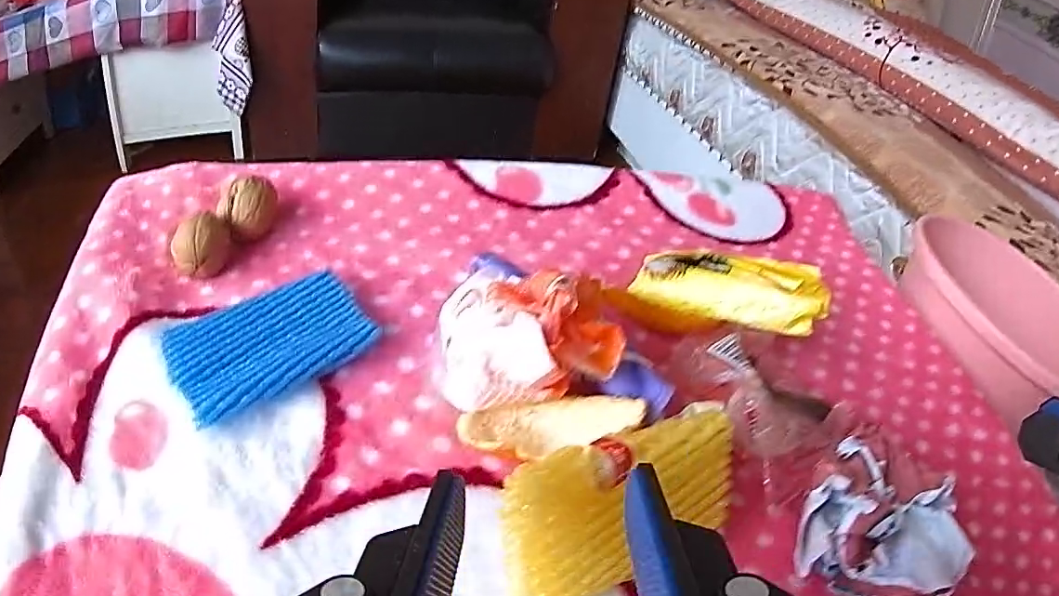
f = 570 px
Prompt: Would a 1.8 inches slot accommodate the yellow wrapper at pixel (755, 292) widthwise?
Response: Yes.

